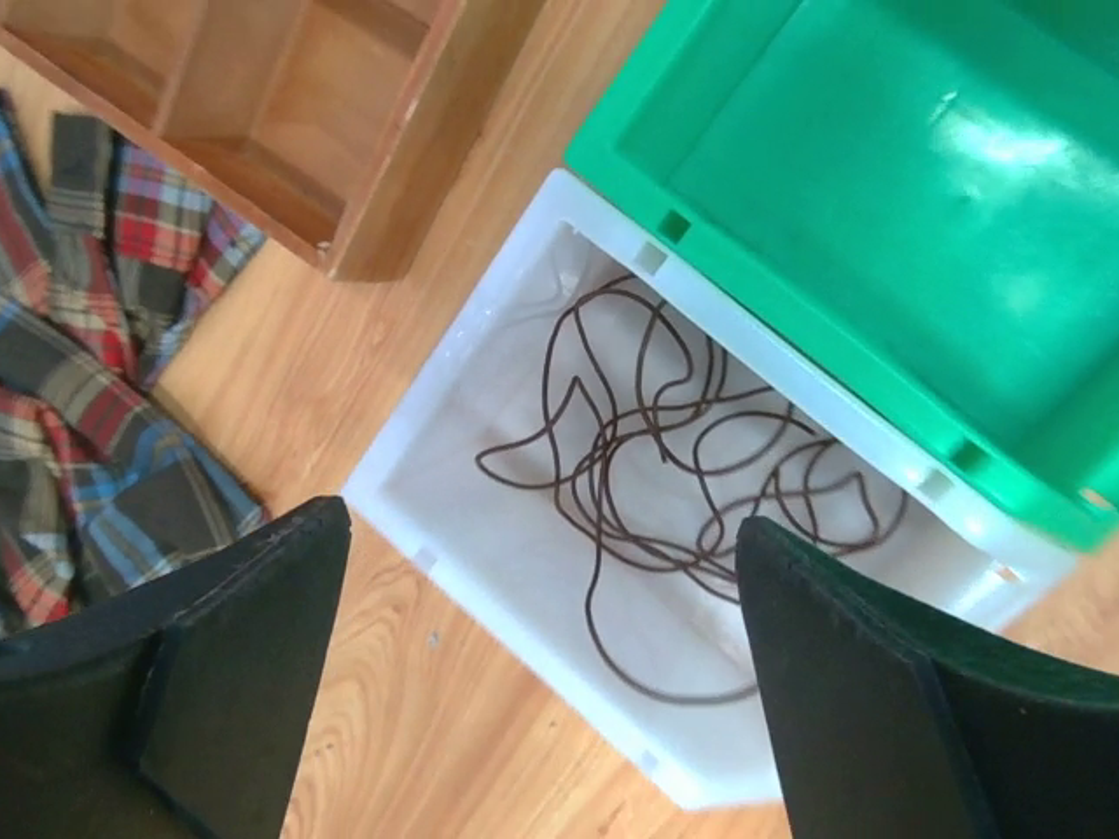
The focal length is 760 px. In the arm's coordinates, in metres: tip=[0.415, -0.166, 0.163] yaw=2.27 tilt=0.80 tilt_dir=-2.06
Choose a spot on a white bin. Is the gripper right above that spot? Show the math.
White bin: pixel (481, 532)
Spot straight below the gripper: (675, 429)
Gap right in the picture ≈ -0.051 m
Gap up in the picture ≈ -0.030 m
Picture right, in the arm's axes = (cos(yaw), sin(yaw)) = (cos(2.27), sin(2.27)) = (-0.644, 0.765)
Picture up, in the arm's axes = (-sin(yaw), cos(yaw)) = (-0.765, -0.644)
Move = gap right · picture right + gap up · picture up = -0.051 · (-0.644, 0.765) + (-0.030) · (-0.765, -0.644) = (0.056, -0.020) m
Goal = tip + move = (0.415, -0.166) + (0.056, -0.020) = (0.471, -0.186) m
Length of the move = √(0.056² + (-0.020)²) = 0.059 m
Lined up (within 0.02 m)? 0.059 ≥ 0.02, so no
